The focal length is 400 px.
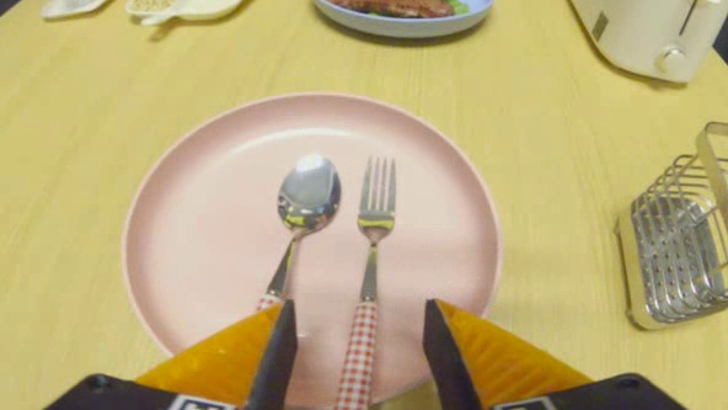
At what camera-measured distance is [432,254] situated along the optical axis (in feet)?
0.706

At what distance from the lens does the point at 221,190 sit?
0.229 metres

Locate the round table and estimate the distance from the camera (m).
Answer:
(35, 152), 0.247 m

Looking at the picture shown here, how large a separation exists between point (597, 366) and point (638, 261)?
0.249 ft

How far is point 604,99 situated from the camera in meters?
0.300

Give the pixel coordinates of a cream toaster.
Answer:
[649, 1]

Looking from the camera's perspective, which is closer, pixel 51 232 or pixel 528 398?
pixel 528 398

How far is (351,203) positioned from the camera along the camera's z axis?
23.3cm

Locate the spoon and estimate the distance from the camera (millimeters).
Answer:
(305, 206), 219 millimeters

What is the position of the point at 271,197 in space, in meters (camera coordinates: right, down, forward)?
(-0.055, -0.004, 0.231)

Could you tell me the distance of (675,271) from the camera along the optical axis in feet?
0.593

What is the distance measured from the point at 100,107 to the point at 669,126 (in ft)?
1.695

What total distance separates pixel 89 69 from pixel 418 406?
41.8cm

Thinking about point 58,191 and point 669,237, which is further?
point 58,191

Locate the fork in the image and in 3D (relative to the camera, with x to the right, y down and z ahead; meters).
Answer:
(370, 272), at (0.003, 0.041, 0.205)

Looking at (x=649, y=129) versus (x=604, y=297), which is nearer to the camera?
(x=604, y=297)

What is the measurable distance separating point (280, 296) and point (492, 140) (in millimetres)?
187

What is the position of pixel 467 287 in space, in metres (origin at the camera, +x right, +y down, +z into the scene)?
(0.053, 0.051, 0.199)

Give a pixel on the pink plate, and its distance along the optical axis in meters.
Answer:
[208,235], 0.214 meters

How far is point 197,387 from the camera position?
0.090m

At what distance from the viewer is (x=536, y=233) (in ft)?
0.761

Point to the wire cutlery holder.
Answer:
(717, 224)

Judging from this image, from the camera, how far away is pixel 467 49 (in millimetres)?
329
